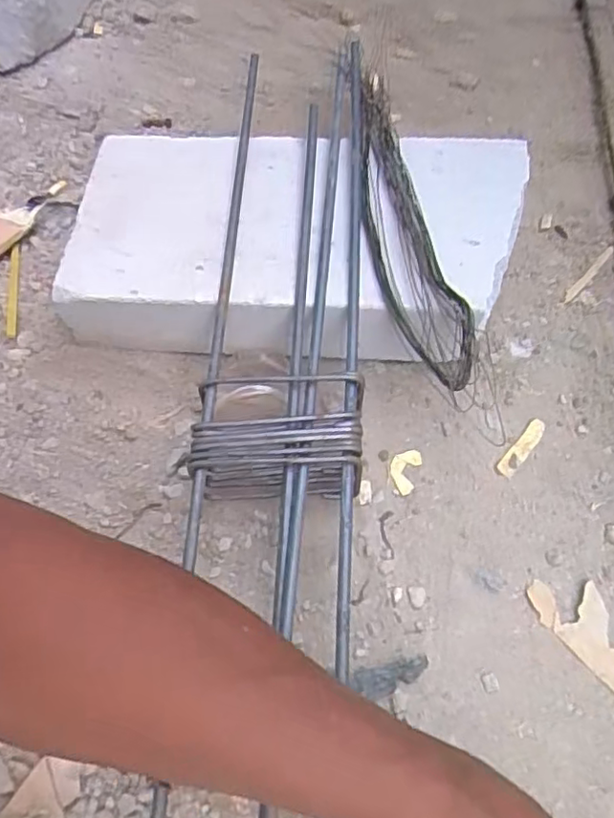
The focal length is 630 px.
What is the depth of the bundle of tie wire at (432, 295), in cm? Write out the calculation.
Edge pixels: (361, 78), (473, 368)
Real span ≈ 25.1 cm
Span in pixels = √((473 − 361)² + (368 − 78)²) = 311 px
Distance = focal length × real span ÷ span in pixels = 630 × 25.1 ÷ 311 = 50.8 cm
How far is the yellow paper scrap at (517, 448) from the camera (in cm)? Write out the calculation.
Edge pixels: (543, 422), (500, 475)
Real span ≈ 5.7 cm
Span in pixels = √((543 − 500)² + (475 − 422)²) = 68 px
Distance = focal length × real span ÷ span in pixels = 630 × 5.7 ÷ 68 = 52.8 cm
